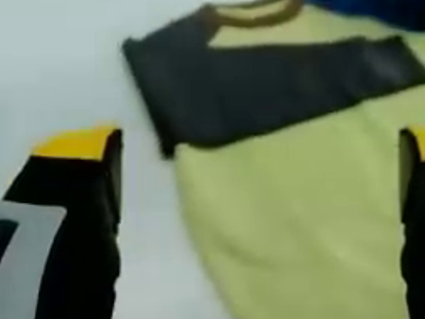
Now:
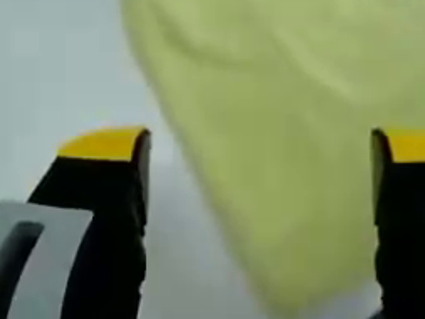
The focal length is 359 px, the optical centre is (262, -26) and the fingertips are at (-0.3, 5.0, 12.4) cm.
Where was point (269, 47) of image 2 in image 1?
[312, 249]
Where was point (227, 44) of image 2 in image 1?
[279, 256]
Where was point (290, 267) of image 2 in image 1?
out of view
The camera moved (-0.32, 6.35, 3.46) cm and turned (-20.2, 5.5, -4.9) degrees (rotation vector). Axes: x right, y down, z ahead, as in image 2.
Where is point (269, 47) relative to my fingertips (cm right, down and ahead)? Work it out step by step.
Same point in image 1: (312, 249)
Lens distortion: too large to triangulate
Depth by eye ≈ 19.5 cm
Right of the camera = (x - centre x) * depth / focal length = (269 - 262) * 19.5 / 359 = 0.4 cm
Down from the camera = (y - centre y) * depth / focal length = (47 - (-26)) * 19.5 / 359 = 4.0 cm
Offset = (right, down, depth) - fingertips = (0.4, 4.0, 19.5) - (-0.3, 5.0, 12.4) = (0.7, -1.0, 7.1) cm
Would closing now pinch that exact spot? no
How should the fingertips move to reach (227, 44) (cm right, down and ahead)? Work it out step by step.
Same point in image 1: (279, 256)
Lens distortion: too large to triangulate
Depth by eye ≈ 19.1 cm
Right of the camera = (x - centre x) * depth / focal length = (227 - 262) * 19.1 / 359 = -1.9 cm
Down from the camera = (y - centre y) * depth / focal length = (44 - (-26)) * 19.1 / 359 = 3.7 cm
Offset = (right, down, depth) - fingertips = (-1.9, 3.7, 19.1) - (-0.3, 5.0, 12.4) = (-1.6, -1.3, 6.7) cm
Would closing now pinch that exact spot? no
